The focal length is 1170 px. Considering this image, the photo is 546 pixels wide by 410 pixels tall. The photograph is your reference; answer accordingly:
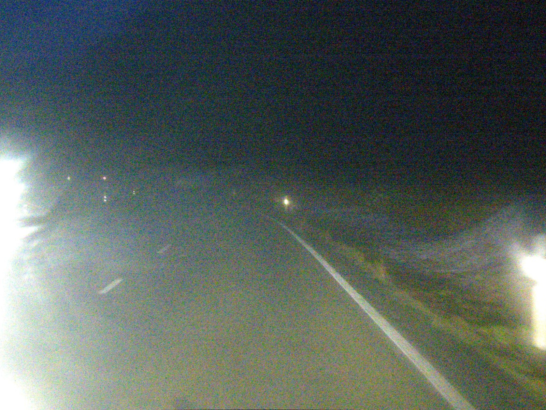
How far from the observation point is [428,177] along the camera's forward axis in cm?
4422

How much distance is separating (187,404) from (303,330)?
4.35 metres

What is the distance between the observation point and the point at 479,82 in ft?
114

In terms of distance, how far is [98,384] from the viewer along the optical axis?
9.20 metres

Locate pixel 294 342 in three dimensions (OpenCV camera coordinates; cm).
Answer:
(22, 138, 1190)

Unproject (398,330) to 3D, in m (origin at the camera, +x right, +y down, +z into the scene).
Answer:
(1.34, 1.33, 12.50)

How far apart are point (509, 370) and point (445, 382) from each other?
20.4 inches

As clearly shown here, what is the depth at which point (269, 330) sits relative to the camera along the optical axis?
41.6 ft

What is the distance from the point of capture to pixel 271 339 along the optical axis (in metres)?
11.8

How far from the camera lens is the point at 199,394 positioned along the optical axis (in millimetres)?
8849

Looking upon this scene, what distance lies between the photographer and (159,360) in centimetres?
1052

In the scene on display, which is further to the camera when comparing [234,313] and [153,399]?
[234,313]

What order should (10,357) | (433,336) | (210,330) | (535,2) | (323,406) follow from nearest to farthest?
1. (323,406)
2. (10,357)
3. (433,336)
4. (210,330)
5. (535,2)

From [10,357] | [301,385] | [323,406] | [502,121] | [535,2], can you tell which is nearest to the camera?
[323,406]

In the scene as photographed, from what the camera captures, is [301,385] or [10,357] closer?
[301,385]

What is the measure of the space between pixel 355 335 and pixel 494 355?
2.41 meters

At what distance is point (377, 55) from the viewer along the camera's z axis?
1781 inches

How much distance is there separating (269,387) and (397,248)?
62.4 ft

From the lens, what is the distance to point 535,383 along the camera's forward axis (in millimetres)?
8983

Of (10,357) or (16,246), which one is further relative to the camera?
(16,246)

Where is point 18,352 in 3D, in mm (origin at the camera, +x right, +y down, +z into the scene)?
(-2373, 1371, 10888)

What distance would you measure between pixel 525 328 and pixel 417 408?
4.41 metres

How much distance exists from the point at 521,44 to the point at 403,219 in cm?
1940
